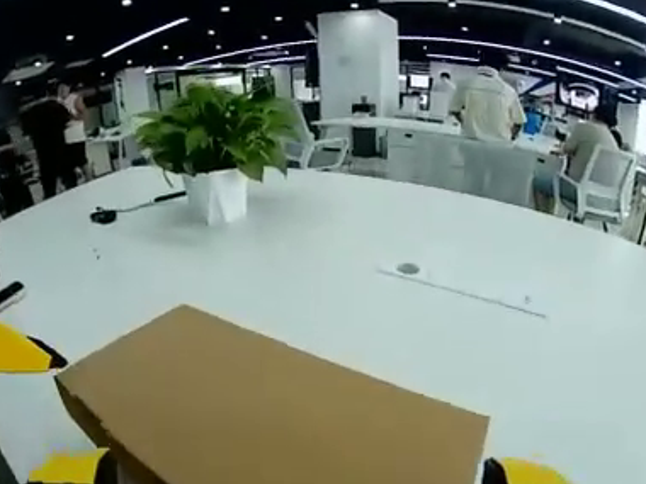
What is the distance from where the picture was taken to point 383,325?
0.460 metres

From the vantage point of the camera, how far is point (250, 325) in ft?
1.504

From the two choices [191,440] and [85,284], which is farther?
[85,284]

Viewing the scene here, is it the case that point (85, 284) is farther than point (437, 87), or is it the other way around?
point (437, 87)

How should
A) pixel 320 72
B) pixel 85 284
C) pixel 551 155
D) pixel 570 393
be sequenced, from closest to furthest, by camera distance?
pixel 570 393, pixel 85 284, pixel 551 155, pixel 320 72

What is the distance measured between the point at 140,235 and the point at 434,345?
27.33 inches

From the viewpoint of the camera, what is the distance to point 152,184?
1.302m

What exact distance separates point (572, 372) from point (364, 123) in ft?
10.605

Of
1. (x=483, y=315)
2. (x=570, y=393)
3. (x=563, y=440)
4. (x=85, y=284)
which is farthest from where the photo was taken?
(x=85, y=284)

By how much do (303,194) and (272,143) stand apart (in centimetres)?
25.9

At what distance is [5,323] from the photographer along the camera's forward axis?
1.452 ft

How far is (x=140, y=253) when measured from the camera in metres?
0.683

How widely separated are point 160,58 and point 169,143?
680.4cm

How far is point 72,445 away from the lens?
0.255 metres

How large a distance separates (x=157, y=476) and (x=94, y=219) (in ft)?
3.196

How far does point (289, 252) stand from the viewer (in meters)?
0.666

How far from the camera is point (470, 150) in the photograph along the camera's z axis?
48.61 inches

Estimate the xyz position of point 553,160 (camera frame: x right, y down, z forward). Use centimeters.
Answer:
(179.8, -70.8, 235.0)

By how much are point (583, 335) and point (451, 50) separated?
6.421 m

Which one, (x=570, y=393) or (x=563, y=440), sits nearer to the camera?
(x=563, y=440)

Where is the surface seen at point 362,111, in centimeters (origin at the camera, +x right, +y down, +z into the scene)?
(62.7, -199.2, 517.9)

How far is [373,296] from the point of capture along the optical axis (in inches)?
20.65

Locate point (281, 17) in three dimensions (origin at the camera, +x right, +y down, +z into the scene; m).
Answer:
(-0.565, -3.771, 5.103)
